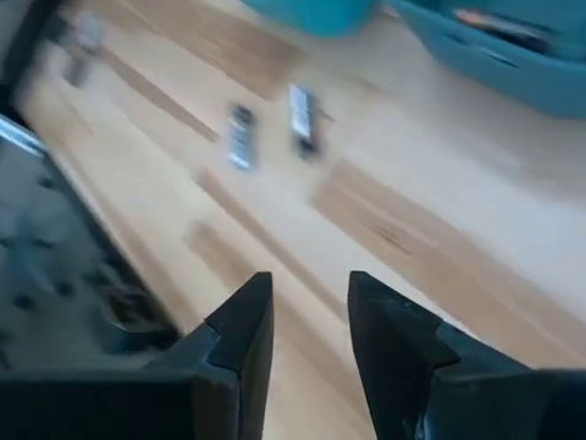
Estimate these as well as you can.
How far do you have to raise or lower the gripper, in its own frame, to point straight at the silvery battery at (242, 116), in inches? 1.0 in up
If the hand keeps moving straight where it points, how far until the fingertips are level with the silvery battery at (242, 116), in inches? approx. 8.7 in
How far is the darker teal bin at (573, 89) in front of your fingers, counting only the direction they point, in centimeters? approx. 6.5 cm
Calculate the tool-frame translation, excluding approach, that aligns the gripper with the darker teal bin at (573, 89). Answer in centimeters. 10.7 cm to the right, then 5.1 cm up
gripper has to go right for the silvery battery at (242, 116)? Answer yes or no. no
